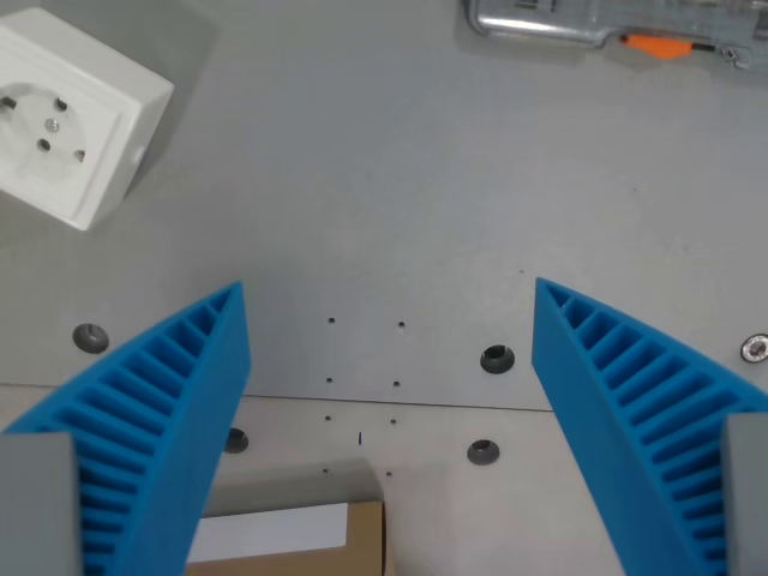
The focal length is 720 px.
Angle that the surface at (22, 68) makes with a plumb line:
83°
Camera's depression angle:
65°
